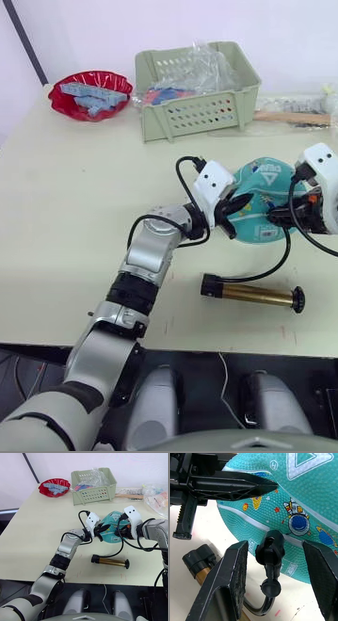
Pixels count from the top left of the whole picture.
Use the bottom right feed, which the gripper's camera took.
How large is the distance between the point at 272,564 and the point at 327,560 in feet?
0.123

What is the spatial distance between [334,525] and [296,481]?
3.8 centimetres

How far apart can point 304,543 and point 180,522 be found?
0.105 metres

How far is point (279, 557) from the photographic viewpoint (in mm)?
89

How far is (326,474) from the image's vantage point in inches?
3.12

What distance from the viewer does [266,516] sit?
13.0 cm

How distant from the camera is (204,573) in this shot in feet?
0.738

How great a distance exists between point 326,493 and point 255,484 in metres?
0.055

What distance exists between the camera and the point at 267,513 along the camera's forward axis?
129mm

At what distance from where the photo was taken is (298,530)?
0.389 feet

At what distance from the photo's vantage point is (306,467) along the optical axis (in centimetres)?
8.3

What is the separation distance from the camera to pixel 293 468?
3.44 inches

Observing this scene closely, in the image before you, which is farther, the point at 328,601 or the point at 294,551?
the point at 294,551

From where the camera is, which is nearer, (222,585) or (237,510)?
(222,585)

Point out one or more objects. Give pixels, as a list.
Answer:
- needle [270, 552]

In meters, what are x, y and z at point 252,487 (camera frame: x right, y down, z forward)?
(-0.001, -0.041, 0.112)

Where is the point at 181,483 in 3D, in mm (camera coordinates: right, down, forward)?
(-56, -42, 108)

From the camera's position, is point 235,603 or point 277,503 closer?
point 235,603
